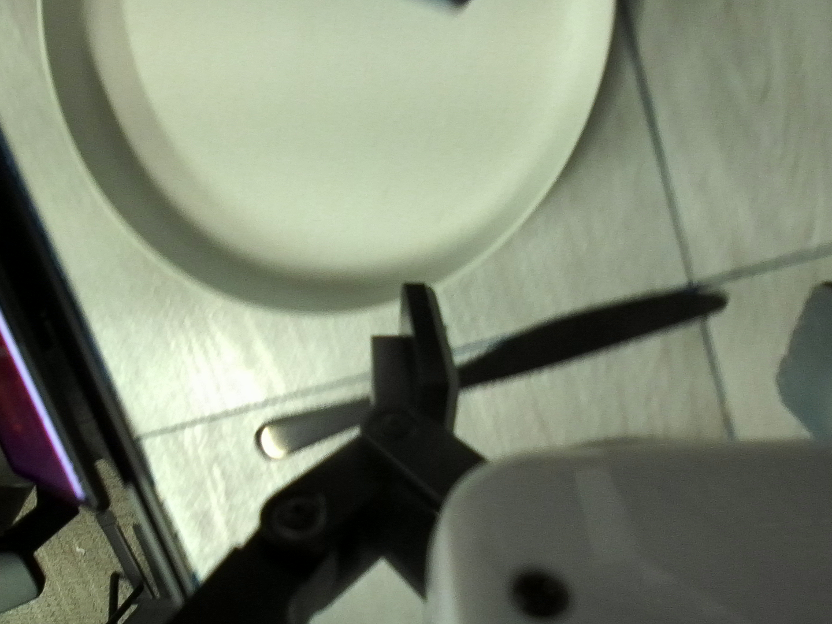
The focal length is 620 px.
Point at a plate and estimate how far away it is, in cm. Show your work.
Pixel: (327, 139)
Edges: (82, 155), (568, 155)
Apparent span = 568 - 82 = 486 px
True span ~ 22.7 cm
Depth = focal length * true span / apparent span = 620 * 22.7 / 486 = 29.0 cm
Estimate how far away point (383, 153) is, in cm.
28.8
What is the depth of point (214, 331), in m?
0.336
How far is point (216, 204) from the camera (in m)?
0.314
